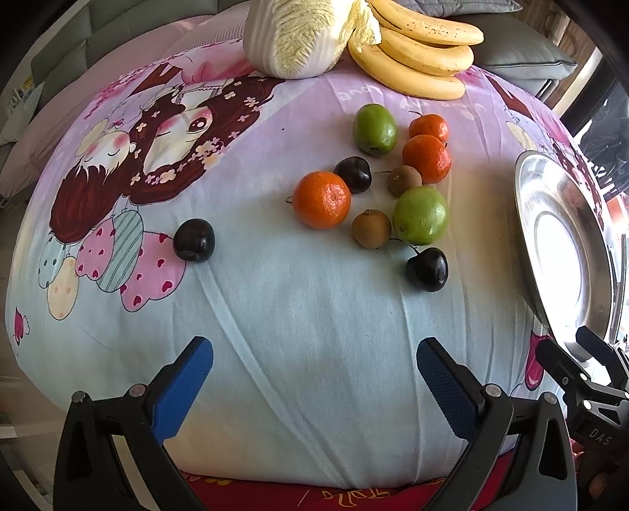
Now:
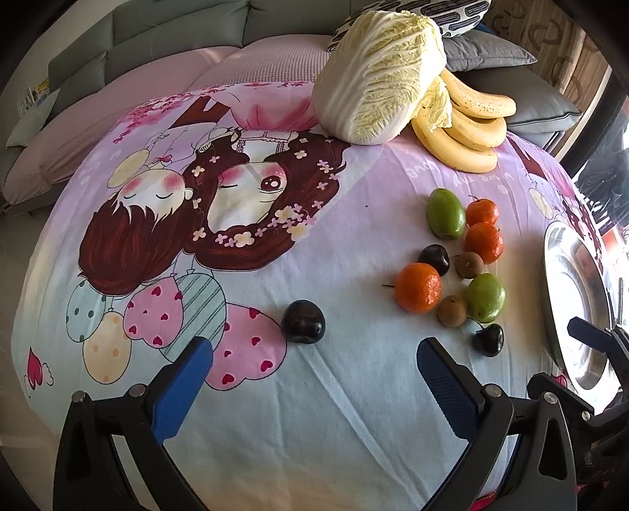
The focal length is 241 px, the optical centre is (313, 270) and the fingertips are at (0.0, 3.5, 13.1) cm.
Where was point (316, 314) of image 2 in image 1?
[206, 230]
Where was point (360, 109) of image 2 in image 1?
[278, 42]
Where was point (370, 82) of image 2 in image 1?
[280, 15]
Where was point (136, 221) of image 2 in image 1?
[92, 178]
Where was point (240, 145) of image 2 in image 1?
[178, 98]
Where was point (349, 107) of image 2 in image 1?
[268, 42]
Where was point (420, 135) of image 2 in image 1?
[360, 62]
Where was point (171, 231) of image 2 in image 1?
[116, 181]
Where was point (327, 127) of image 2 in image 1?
[259, 68]
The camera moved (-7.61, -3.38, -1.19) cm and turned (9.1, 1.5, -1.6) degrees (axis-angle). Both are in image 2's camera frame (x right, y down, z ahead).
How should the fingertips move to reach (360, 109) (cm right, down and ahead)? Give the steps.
In image 1: (278, 42)
Lens distortion: too large to triangulate
Depth by eye ~ 19.0 cm
Right of the camera ~ 4.5 cm
Down from the camera ~ -15.4 cm
From the fingertips = (right, down, depth) - fingertips = (4.5, -15.4, 19.0) - (0.0, 3.5, 13.1) = (4.5, -18.9, 5.9) cm
Would the fingertips close on that exact spot? no
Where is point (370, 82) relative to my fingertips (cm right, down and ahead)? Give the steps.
In image 1: (280, 15)
Lens distortion: too large to triangulate
Depth by eye ~ 16.1 cm
Right of the camera ~ 5.0 cm
Down from the camera ~ -16.6 cm
From the fingertips = (right, down, depth) - fingertips = (5.0, -16.6, 16.1) - (0.0, 3.5, 13.1) = (5.0, -20.1, 3.0) cm
Would the fingertips close on that exact spot? no
